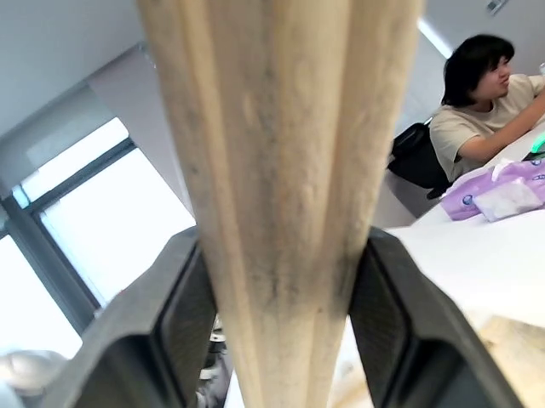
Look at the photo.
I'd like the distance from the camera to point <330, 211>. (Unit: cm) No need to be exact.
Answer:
approximately 6 centimeters
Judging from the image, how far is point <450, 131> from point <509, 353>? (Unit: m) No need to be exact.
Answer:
approximately 1.12 meters
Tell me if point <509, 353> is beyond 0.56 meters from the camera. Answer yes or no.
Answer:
no
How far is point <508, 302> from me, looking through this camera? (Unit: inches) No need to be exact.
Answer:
approximately 12 inches
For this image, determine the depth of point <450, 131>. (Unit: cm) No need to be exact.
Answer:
approximately 109 centimeters
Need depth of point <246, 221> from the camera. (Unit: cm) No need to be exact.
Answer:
approximately 6 centimeters
